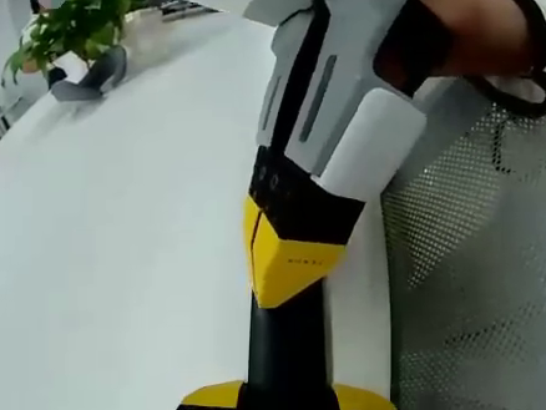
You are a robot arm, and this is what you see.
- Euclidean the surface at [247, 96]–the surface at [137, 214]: 19.5 cm.
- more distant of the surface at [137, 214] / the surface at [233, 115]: The surface at [233, 115].
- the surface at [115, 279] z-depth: 15.7 cm.
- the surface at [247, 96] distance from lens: 30.7 cm.
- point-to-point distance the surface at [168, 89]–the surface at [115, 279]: 31.0 cm.
